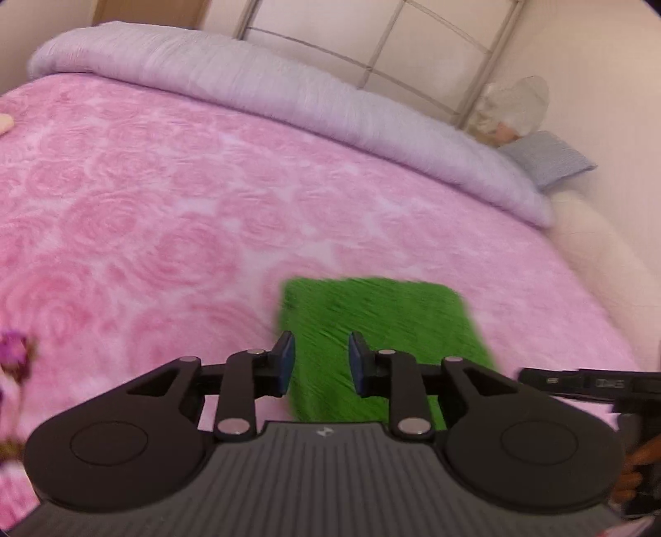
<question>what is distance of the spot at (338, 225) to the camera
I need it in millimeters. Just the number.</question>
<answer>458</answer>
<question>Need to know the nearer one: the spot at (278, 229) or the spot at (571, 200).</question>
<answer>spot at (278, 229)</answer>
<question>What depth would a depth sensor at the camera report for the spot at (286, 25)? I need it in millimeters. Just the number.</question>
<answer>1505</answer>
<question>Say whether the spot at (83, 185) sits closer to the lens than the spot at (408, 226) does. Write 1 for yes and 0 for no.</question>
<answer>1</answer>
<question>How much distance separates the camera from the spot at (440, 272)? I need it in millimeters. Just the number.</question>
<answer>479</answer>
